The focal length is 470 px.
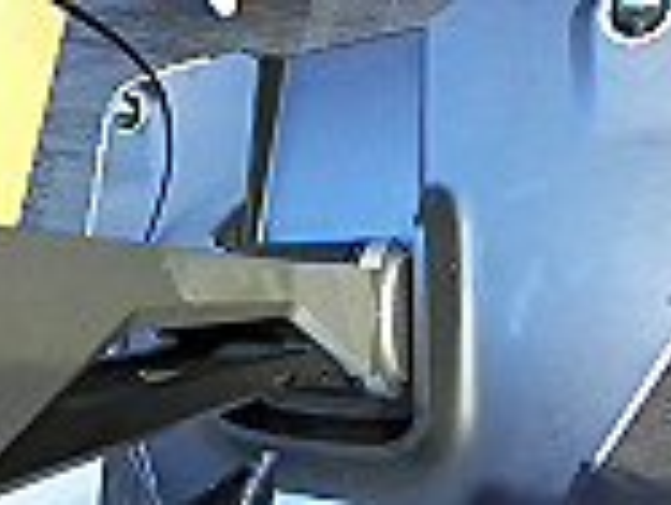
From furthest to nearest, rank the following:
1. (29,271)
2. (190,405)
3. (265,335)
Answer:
1. (265,335)
2. (190,405)
3. (29,271)

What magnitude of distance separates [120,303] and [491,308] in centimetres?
30.7

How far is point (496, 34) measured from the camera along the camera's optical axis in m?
0.437

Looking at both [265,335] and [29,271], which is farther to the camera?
[265,335]

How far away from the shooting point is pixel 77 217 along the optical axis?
97.0 centimetres

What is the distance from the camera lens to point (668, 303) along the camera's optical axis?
1.135 ft

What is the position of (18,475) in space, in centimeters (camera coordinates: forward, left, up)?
(14.0, 9.5, -6.7)

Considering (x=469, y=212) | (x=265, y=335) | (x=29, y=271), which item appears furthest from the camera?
(x=469, y=212)

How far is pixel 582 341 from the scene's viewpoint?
362mm

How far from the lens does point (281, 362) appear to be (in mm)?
275

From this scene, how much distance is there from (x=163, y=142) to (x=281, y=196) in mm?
171

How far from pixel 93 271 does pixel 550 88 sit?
0.397m

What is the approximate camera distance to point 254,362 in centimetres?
26.2

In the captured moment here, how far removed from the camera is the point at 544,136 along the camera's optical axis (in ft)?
1.316

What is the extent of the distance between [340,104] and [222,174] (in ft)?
0.508

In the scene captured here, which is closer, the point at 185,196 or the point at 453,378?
the point at 453,378

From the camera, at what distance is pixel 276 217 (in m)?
0.517

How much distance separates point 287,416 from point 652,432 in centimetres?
44.8

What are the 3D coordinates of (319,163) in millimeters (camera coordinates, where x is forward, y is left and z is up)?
(517, 17, 97)

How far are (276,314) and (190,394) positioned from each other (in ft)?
0.206

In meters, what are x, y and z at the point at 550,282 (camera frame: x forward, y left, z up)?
(0.378, -0.175, -0.024)

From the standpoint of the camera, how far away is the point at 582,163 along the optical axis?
0.386 metres
